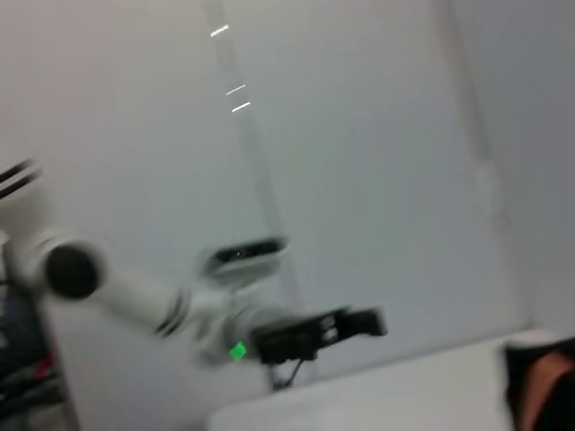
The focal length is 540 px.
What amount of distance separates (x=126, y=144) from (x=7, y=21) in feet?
0.848

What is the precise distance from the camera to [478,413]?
713 mm

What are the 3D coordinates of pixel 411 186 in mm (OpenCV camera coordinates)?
(212, -54, 974)

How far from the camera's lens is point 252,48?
3.029ft

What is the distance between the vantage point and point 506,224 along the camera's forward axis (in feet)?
3.169

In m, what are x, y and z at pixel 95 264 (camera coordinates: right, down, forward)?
(-0.196, 0.047, 0.543)

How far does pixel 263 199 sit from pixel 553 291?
1.627 ft

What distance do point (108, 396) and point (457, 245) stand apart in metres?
0.657

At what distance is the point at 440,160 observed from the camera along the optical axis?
983 millimetres

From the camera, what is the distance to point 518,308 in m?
1.005

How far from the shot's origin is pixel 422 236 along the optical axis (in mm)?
977

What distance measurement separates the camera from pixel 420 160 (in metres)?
0.976

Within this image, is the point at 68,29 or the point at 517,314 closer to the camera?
the point at 68,29

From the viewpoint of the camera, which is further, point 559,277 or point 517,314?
point 517,314

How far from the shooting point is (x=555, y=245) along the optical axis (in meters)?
0.851

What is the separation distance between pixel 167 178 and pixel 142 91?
147 mm
